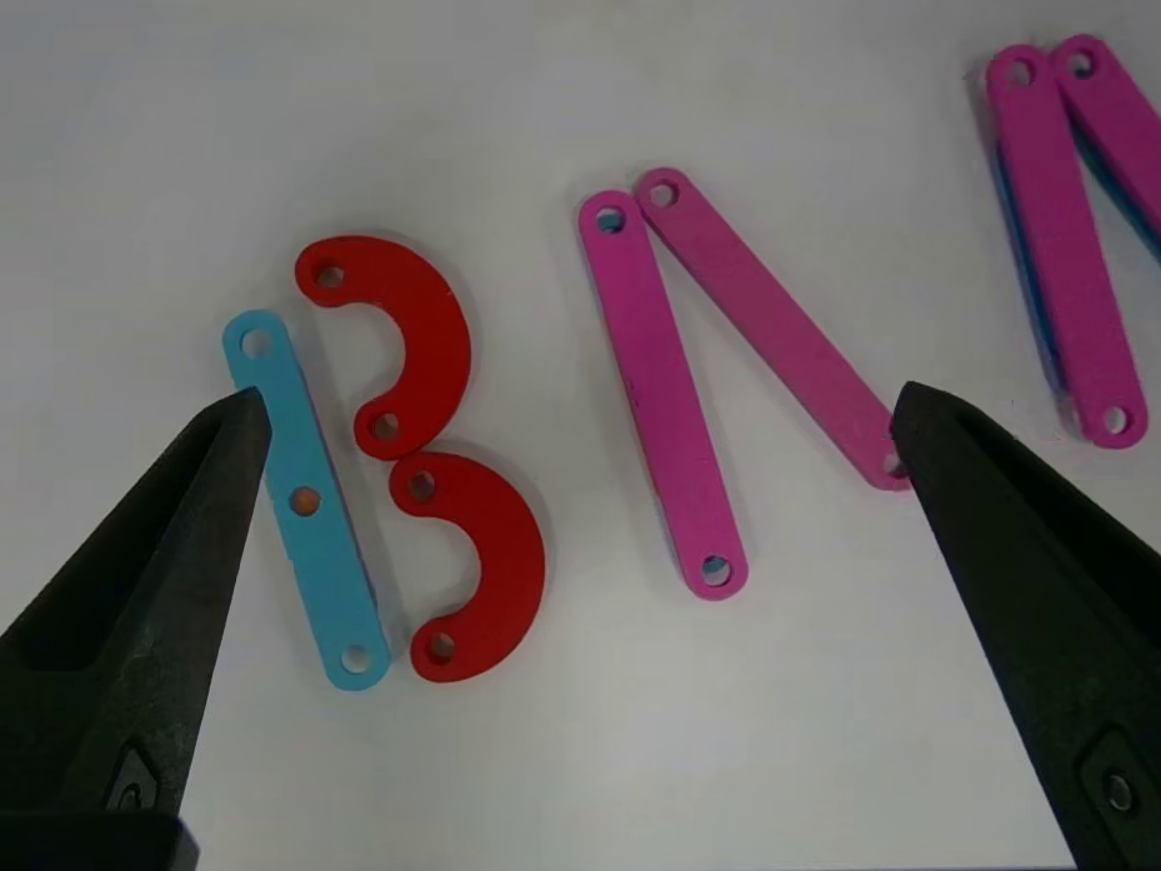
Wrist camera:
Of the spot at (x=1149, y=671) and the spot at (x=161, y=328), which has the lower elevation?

the spot at (x=161, y=328)

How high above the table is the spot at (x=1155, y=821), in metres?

0.188 meters

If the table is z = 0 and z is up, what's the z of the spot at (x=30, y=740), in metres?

0.193 meters

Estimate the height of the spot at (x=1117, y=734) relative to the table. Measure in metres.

0.184 meters

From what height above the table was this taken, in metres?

0.260 meters

